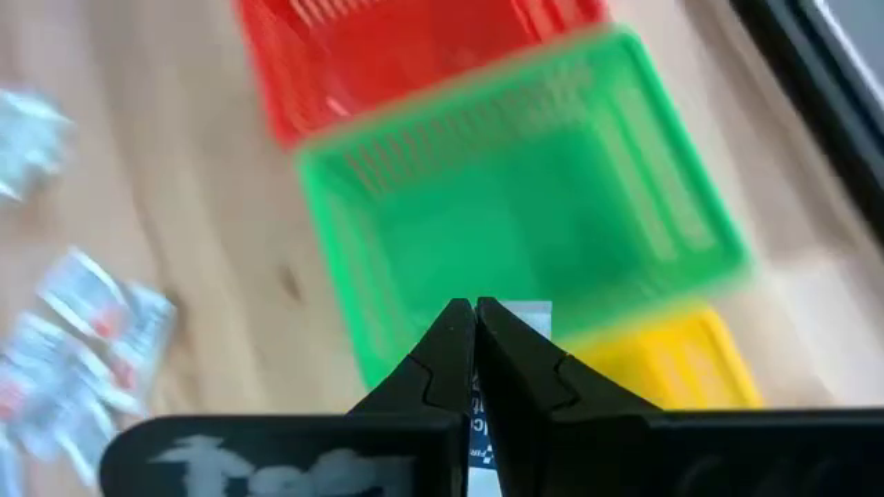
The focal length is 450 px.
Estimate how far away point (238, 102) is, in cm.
26.8
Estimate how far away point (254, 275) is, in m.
0.252
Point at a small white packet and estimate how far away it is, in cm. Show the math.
Pixel: (80, 291)
Edge pixels: (69, 321), (108, 274)
Apparent span = √((108 - 69)² + (321 - 274)²) = 61 px
Actual span ≈ 3.3 cm
Distance from the camera = focal length × actual span / apparent span = 450 × 3.3 / 61 = 24.3 cm
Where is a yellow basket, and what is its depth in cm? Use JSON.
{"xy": [670, 358], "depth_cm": 19.6}
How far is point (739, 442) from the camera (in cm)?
3.6
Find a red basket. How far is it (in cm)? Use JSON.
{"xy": [346, 53], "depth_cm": 25.8}
